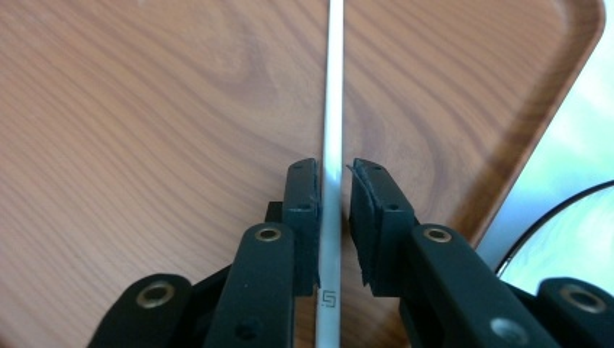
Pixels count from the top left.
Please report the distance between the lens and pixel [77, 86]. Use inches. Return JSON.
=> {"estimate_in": 4}
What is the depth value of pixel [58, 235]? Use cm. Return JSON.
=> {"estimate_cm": 10}
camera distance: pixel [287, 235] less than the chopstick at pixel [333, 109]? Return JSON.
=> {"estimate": true}
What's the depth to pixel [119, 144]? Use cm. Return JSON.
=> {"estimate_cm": 11}
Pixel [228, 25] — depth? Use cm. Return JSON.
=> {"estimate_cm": 13}
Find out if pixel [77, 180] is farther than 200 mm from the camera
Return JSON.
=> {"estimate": false}
